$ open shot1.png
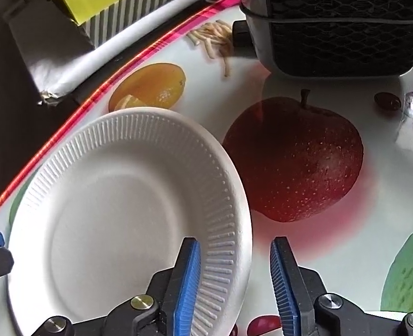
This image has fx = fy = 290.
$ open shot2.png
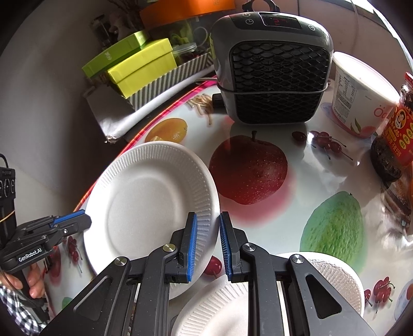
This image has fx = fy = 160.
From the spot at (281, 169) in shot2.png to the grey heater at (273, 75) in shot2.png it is 9.3 centimetres.
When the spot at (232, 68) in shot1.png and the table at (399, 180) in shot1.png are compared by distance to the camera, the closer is the table at (399, 180) in shot1.png.
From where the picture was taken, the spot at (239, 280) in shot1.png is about 11.7 centimetres away.
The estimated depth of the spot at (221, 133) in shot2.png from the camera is 19.2 centimetres.
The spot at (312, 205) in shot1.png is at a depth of 14.4 centimetres.
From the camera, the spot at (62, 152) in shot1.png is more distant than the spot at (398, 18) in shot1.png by 8.3 centimetres.
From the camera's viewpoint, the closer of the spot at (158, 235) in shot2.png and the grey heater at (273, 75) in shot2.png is the grey heater at (273, 75) in shot2.png.
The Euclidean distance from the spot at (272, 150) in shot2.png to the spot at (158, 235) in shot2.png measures 14.9 centimetres.
